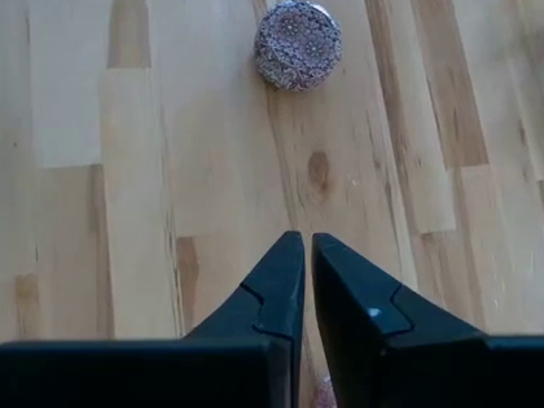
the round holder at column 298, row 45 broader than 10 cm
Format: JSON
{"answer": false}
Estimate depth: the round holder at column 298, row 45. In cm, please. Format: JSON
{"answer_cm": 29.7}
